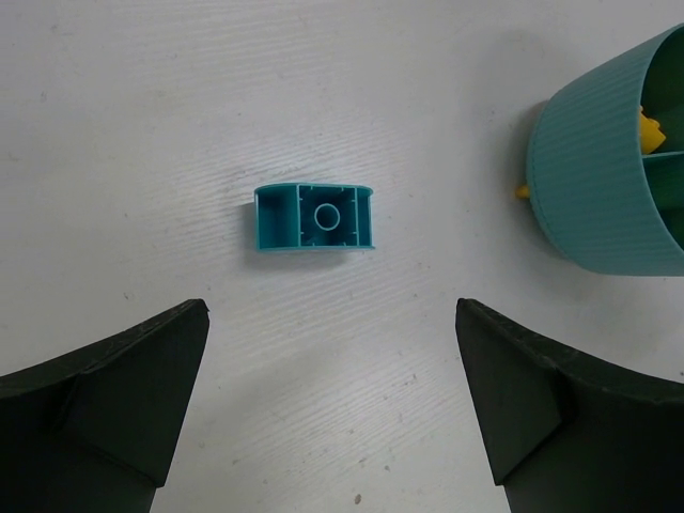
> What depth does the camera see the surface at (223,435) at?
21.9 centimeters or so.
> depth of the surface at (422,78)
Estimated at 27.6 centimeters.
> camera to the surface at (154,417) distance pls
It's 11.1 centimeters away.
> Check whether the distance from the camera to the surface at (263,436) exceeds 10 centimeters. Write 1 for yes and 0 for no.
1
